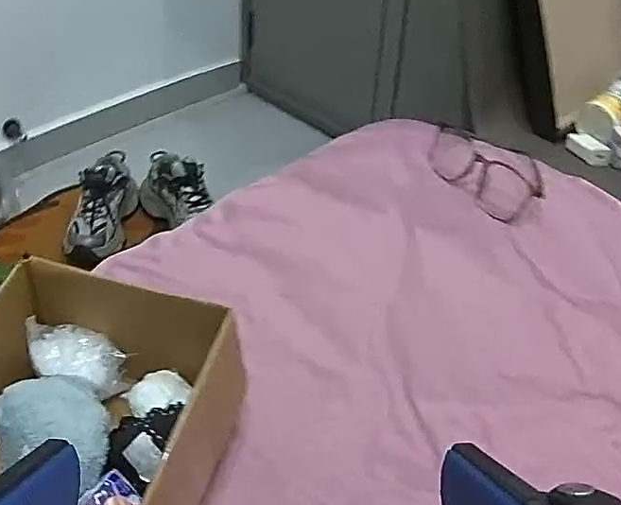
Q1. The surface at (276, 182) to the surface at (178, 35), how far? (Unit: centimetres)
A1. 111.4 centimetres

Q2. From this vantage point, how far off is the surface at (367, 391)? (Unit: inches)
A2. 19.3 inches

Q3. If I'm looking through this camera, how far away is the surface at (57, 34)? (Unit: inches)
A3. 55.6 inches

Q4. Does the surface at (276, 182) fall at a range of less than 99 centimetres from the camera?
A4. yep

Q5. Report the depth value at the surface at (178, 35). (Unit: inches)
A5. 65.2 inches

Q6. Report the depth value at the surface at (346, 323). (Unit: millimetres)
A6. 542 millimetres

